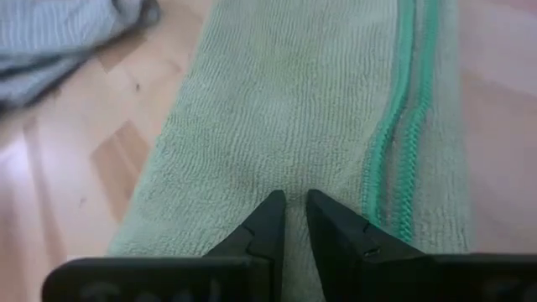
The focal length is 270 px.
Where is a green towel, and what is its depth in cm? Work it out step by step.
Position in the image: (317, 106)
Endpoints: (153, 150), (462, 150)
Apparent size = 462 − 153 = 309 px
Real size ≈ 14.2 cm
Depth = focal length × real size / apparent size = 270 × 14.2 / 309 = 12.4 cm
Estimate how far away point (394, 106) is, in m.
0.122
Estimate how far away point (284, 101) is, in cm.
14.0
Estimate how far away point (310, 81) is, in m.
0.143
